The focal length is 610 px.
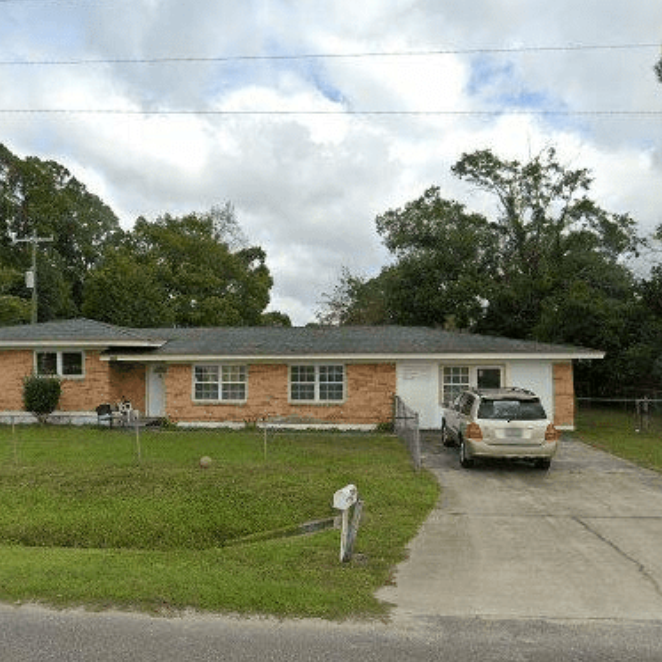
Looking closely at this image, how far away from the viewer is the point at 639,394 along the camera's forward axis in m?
28.1

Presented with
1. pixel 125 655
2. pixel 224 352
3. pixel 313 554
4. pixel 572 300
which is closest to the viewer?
pixel 125 655

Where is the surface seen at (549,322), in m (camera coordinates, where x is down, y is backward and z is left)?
(-0.31, -28.20, -9.70)

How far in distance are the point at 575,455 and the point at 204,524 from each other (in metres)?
9.98

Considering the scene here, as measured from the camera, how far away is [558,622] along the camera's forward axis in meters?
4.83

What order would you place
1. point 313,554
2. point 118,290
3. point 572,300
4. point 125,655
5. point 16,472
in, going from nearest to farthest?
point 125,655 < point 313,554 < point 16,472 < point 572,300 < point 118,290

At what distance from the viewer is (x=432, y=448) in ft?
51.7

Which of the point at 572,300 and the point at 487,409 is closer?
the point at 487,409

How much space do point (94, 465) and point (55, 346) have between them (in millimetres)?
9287

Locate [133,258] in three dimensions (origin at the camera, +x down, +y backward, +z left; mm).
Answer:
(-4943, -41312, 13676)

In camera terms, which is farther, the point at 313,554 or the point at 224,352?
the point at 224,352

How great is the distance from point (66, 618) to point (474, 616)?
10.7ft

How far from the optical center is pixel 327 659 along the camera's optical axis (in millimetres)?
3942

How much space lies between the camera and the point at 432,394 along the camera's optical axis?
63.3 feet

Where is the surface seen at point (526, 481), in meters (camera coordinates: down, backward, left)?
(2.84, -11.50, -3.60)

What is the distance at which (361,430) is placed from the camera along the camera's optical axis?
61.5ft

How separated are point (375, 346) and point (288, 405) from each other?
3.34 m

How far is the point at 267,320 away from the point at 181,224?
35.1ft

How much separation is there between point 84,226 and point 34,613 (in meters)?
56.0

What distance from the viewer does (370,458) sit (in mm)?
13128

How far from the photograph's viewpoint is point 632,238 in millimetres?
32337

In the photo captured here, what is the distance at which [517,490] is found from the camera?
10586 mm
